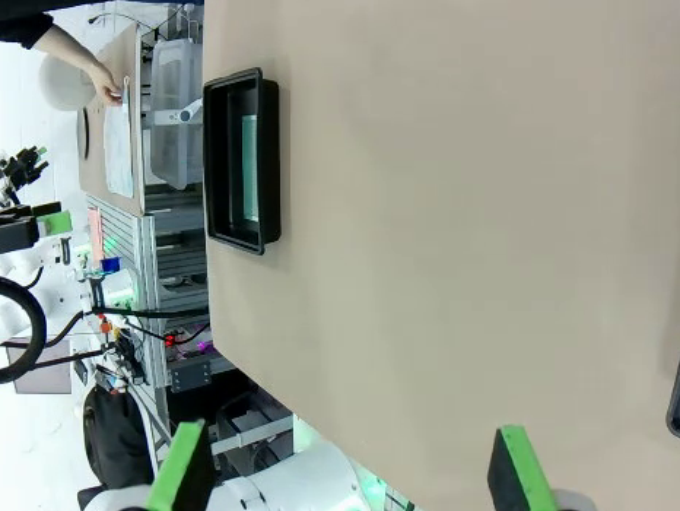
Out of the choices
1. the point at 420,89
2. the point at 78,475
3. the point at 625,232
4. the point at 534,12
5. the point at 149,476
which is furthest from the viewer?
the point at 78,475

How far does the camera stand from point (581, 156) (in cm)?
27.1

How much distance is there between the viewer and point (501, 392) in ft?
1.105

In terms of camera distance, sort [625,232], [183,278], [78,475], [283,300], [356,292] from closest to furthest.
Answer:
1. [625,232]
2. [356,292]
3. [283,300]
4. [183,278]
5. [78,475]

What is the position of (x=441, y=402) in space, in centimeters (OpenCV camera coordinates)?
(7.8, 11.2, 38.5)

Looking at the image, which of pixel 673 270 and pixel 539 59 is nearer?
pixel 673 270

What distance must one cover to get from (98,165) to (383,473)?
1830mm

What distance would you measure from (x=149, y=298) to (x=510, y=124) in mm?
1517

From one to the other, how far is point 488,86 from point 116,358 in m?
1.917

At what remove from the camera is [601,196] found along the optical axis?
26.4 centimetres

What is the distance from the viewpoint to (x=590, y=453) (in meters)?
0.282

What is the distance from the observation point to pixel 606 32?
0.244 m

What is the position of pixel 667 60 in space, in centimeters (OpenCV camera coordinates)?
(16.7, -10.3, 21.8)

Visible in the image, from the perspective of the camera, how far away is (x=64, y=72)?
5.098ft

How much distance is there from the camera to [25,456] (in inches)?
97.83

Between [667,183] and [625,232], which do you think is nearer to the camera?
[667,183]

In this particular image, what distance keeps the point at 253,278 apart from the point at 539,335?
383 millimetres

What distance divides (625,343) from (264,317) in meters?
0.423

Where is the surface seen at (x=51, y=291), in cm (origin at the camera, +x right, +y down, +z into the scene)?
(-91.9, 10.2, 148.8)

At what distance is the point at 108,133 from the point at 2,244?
1389mm

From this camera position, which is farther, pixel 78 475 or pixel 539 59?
pixel 78 475

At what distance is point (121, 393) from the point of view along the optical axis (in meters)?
1.736

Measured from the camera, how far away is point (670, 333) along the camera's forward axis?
0.778 feet
